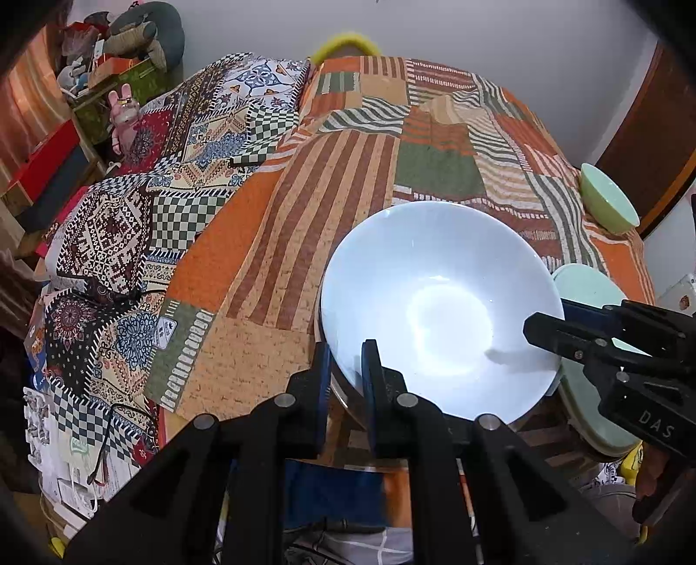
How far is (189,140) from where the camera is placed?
45.2cm

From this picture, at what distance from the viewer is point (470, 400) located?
0.130m

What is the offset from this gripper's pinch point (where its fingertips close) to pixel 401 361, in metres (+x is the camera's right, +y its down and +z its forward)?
(0.032, 0.014, 0.023)

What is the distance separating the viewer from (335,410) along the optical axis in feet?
0.512

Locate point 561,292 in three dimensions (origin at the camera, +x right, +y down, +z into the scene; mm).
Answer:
(184, 10, 177)

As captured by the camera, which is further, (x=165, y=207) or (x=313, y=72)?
(x=313, y=72)

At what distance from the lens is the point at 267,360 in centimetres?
17.2

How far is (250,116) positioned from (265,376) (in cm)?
48.0

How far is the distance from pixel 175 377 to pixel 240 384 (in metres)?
0.056

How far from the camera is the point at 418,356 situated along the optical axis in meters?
0.159

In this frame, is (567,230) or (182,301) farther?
(567,230)

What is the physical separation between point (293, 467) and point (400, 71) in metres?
0.793

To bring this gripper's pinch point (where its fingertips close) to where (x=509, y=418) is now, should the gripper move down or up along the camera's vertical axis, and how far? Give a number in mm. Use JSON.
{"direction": "down", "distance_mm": 33}

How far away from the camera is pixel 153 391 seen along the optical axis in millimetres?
150

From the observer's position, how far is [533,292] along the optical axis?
0.143m

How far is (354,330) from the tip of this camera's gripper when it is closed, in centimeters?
1.4

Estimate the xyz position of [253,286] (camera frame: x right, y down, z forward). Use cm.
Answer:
(-7.7, 0.4, 20.8)

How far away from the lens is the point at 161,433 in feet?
0.465

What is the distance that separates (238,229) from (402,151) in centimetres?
21.9

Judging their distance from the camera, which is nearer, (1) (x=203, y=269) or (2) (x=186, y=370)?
(2) (x=186, y=370)

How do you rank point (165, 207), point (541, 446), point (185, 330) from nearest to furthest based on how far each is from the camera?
point (541, 446), point (185, 330), point (165, 207)

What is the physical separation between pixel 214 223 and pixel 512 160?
413 millimetres

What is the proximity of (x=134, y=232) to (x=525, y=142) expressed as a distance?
2.435 feet

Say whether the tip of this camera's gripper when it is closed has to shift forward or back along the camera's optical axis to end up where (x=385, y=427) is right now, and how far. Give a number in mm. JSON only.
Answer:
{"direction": "back", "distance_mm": 61}

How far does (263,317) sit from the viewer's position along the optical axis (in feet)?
0.622

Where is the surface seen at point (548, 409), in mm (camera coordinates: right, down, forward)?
(148, 95, 139)

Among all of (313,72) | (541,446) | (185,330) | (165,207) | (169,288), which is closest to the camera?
(541,446)
